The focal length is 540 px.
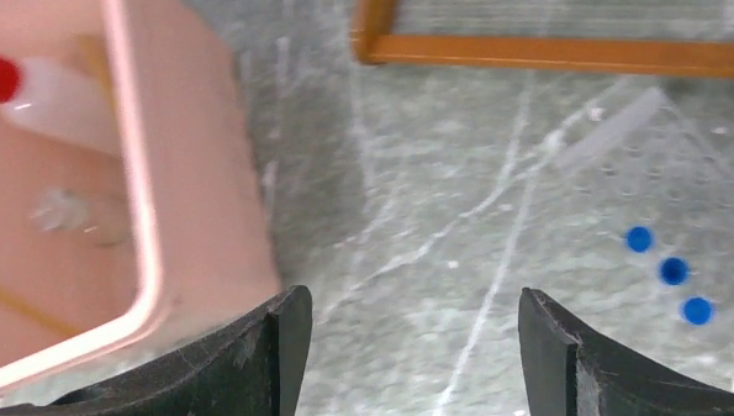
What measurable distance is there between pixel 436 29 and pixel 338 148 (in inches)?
4.73

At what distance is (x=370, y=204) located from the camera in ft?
1.35

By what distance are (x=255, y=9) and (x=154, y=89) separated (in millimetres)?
186

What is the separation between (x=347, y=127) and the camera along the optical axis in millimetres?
437

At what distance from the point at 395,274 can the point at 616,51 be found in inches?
8.37

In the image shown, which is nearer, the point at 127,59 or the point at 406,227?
the point at 127,59

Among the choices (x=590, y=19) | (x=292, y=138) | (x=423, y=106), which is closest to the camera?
(x=590, y=19)

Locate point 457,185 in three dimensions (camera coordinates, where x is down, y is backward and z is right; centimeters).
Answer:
(-1.6, -38.3, 6.6)

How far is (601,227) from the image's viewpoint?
0.33m

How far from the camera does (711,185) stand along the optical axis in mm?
305

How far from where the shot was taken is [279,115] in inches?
18.55

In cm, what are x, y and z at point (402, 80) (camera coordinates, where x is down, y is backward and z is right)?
(-9.9, -42.2, 2.9)

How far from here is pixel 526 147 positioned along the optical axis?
14.38 inches

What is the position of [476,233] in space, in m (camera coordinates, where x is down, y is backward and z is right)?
(0.018, -0.369, 0.077)

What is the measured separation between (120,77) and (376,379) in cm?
25.4

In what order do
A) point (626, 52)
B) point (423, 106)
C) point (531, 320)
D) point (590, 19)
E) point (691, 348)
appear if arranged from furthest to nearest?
1. point (423, 106)
2. point (590, 19)
3. point (626, 52)
4. point (691, 348)
5. point (531, 320)

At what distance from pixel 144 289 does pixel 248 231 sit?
12.4 cm

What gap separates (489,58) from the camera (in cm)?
36.5

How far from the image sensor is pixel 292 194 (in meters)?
0.45

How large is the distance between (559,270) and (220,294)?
221mm

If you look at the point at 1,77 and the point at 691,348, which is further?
the point at 1,77

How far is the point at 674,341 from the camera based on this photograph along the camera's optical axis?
0.30 m

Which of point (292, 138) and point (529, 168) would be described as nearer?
point (529, 168)
